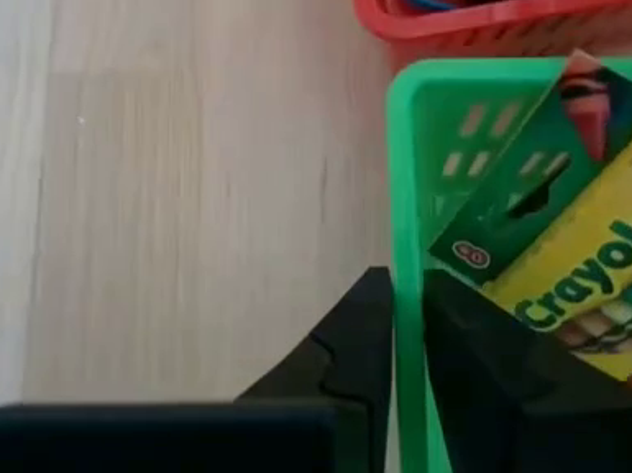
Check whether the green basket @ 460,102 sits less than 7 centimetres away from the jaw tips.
Yes.
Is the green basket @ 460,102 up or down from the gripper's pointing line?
Up.
